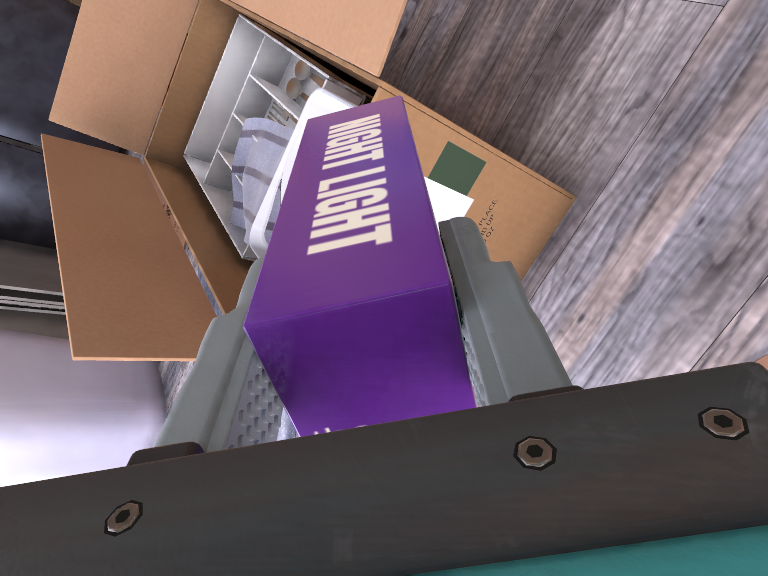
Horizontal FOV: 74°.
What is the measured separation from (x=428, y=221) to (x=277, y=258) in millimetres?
38

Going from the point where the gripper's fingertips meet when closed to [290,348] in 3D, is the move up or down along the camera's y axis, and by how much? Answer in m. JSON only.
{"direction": "down", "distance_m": 0.020}

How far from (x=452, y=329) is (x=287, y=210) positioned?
2.64 inches

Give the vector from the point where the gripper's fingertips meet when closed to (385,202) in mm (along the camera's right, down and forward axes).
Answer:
(5, -16, -17)

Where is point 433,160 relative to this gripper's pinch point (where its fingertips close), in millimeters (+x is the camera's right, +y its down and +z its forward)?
(49, -106, 294)

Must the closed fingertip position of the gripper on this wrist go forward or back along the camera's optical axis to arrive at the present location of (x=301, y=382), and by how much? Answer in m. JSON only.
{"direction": "back", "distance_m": 0.039}

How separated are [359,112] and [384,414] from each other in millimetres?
142

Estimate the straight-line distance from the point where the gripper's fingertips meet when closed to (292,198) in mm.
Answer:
31

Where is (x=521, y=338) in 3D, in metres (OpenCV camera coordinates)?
(0.025, 0.009, 0.094)

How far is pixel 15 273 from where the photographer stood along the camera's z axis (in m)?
1.883

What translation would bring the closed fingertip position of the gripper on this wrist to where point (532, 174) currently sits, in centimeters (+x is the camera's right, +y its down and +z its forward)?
(15.9, -11.1, 37.2)

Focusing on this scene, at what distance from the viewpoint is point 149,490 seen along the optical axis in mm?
65

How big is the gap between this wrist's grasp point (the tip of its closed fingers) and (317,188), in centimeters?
2.9

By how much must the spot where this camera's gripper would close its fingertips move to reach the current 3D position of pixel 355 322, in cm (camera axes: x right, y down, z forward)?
(-0.1, 1.4, -4.8)

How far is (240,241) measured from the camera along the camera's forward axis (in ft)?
2.118

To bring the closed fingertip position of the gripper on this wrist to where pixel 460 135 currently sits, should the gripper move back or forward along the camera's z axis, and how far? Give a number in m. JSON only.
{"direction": "forward", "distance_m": 0.294}

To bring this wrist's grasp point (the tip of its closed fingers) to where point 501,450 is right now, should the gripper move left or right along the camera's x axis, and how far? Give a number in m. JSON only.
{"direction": "right", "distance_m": 0.019}

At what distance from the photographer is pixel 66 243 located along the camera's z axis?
50.3cm

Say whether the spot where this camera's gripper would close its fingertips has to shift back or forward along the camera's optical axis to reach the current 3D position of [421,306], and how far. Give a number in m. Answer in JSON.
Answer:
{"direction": "back", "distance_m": 0.050}

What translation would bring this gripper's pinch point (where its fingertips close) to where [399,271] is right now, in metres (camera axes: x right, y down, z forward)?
(0.008, 0.003, -0.046)
